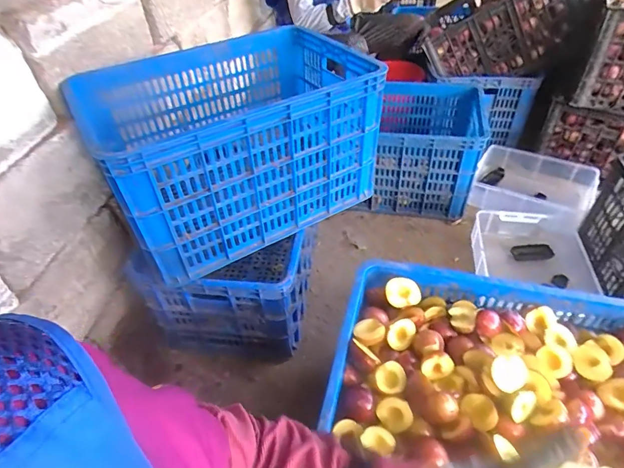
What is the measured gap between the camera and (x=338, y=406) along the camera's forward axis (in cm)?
59.7

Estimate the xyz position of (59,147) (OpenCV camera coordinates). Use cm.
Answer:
(-47.6, -16.3, 73.3)

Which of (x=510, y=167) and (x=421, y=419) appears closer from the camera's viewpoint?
(x=421, y=419)

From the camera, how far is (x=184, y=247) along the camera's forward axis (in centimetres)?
71.1

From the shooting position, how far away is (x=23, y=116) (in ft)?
2.098

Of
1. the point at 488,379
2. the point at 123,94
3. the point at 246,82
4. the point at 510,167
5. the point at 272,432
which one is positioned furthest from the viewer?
the point at 510,167

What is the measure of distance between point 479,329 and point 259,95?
754mm

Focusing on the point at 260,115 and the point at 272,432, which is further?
the point at 260,115

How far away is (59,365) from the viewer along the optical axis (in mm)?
175

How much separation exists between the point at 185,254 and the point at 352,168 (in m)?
0.379

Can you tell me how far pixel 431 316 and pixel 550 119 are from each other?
944mm

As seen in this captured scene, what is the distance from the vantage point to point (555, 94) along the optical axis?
3.987 ft

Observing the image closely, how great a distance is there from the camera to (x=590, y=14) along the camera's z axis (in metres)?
1.062

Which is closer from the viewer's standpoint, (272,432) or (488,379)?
(272,432)

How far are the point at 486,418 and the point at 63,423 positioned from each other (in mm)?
572

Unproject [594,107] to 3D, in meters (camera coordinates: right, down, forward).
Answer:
(0.888, -0.397, 1.222)

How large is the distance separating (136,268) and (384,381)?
522 mm

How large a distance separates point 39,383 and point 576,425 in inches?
24.45

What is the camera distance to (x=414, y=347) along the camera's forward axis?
670mm

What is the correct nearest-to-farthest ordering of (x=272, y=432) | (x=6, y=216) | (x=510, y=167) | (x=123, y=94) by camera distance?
(x=272, y=432), (x=6, y=216), (x=123, y=94), (x=510, y=167)

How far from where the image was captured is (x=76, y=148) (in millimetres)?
765

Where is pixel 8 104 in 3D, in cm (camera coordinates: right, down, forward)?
(-48.1, -20.5, 61.4)

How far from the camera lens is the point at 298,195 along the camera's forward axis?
80.5 centimetres
